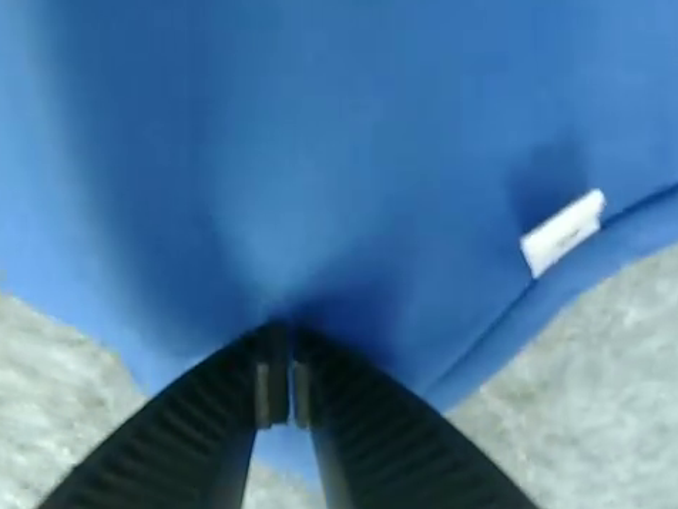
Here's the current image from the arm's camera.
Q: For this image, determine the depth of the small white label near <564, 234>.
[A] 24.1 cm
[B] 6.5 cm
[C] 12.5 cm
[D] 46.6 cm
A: [C]
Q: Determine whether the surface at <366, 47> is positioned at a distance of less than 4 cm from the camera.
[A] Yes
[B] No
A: [B]
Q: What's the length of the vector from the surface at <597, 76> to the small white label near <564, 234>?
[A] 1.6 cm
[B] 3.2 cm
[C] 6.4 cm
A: [B]
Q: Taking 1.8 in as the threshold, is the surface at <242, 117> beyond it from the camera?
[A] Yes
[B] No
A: [A]
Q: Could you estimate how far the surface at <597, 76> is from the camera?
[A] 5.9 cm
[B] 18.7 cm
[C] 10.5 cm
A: [C]
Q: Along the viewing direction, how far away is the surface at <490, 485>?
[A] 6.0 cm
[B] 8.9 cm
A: [B]
